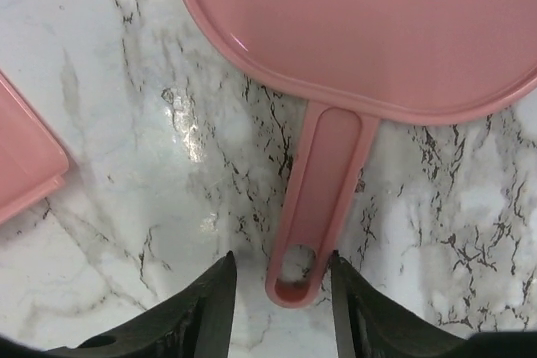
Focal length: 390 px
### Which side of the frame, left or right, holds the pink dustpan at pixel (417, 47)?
Right

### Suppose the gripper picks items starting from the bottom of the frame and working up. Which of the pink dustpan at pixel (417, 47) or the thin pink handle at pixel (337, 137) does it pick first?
The thin pink handle

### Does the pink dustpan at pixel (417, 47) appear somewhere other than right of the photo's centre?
No

